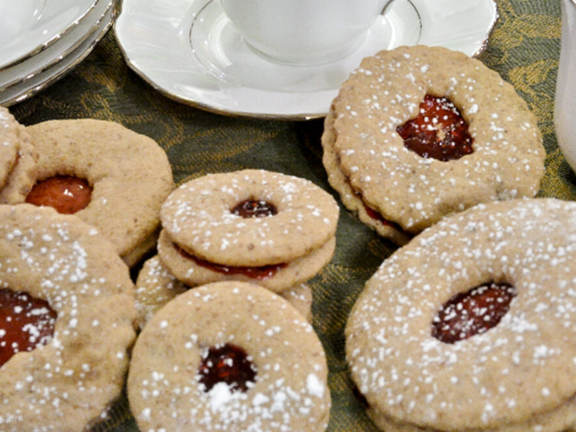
Looking at the picture, what's the actual width of the round linzer cookie @ (432,137)?
Answer:
Measured across, the round linzer cookie @ (432,137) comes to 7.0 cm.
Quick question, how long is the stacked sandwich cookie @ (170,287)?
Answer:
The object referred to as the stacked sandwich cookie @ (170,287) is roughly 5.2 cm long.
Measure the straight-line distance from the stacked sandwich cookie @ (170,287) to the round linzer cookie @ (432,137).
Answer:
The 3D distance between the stacked sandwich cookie @ (170,287) and the round linzer cookie @ (432,137) comes to 10.0 cm.
